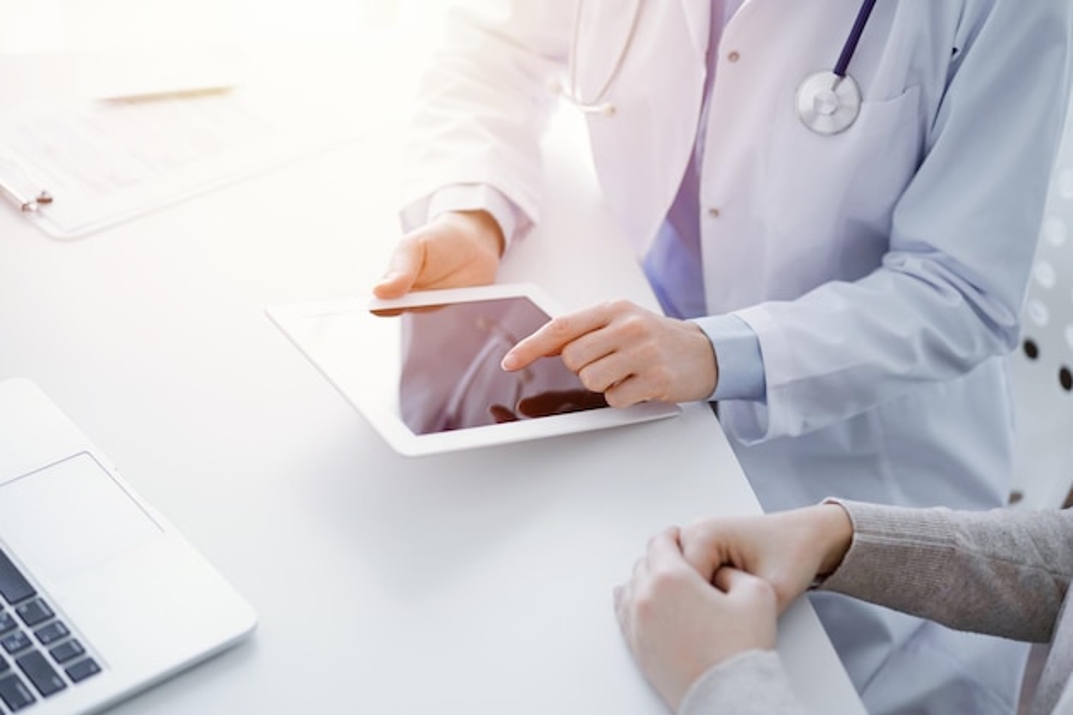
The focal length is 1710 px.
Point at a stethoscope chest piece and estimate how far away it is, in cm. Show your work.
Location: (828, 102)
Opposite edges: (797, 105), (859, 100)
Size in the image = sqrt((859 - 797)**2 + (105 - 100)**2) = 62 px
Actual size ~ 4.4 cm
Depth = focal length * actual size / size in the image = 1710 * 4.4 / 62 = 121.4 cm
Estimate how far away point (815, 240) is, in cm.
126.4
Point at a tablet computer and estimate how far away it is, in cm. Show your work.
Location: (449, 369)
Opposite edges: (271, 318), (676, 414)
Size in the image = sqrt((676 - 271)**2 + (414 - 318)**2) = 416 px
Actual size ~ 27.0 cm
Depth = focal length * actual size / size in the image = 1710 * 27.0 / 416 = 111.0 cm
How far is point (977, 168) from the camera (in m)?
1.18
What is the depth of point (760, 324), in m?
1.17
